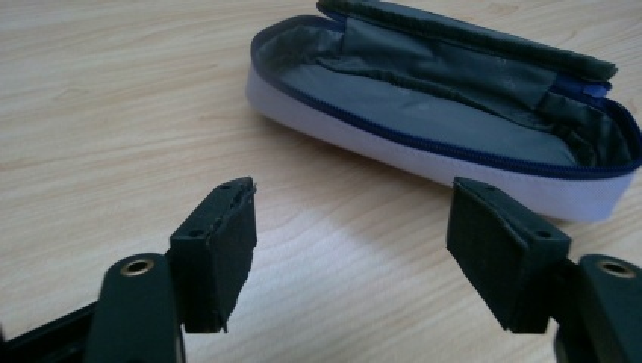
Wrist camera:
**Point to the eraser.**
not found

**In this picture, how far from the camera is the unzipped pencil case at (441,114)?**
roughly 0.238m

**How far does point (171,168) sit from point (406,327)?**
roughly 0.156m

